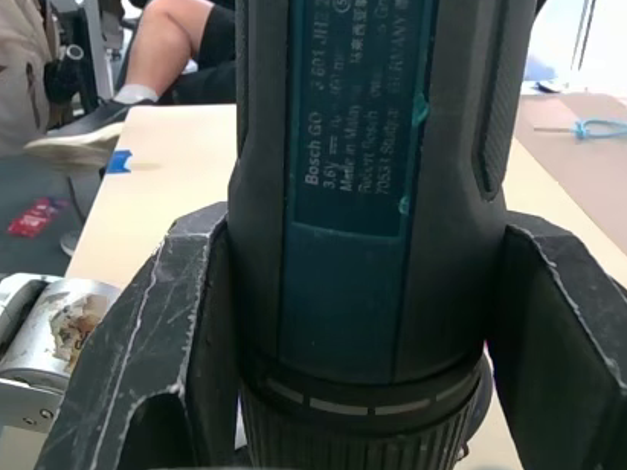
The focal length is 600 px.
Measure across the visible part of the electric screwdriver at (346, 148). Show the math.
Actual size ≈ 3.1 cm
Edge pixels: (240, 146), (507, 153)
Size in pixels = √((507 - 240)² + (153 - 146)²) = 267 px
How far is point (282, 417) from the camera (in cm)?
8.2
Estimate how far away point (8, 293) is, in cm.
24.0
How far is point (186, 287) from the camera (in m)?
0.067
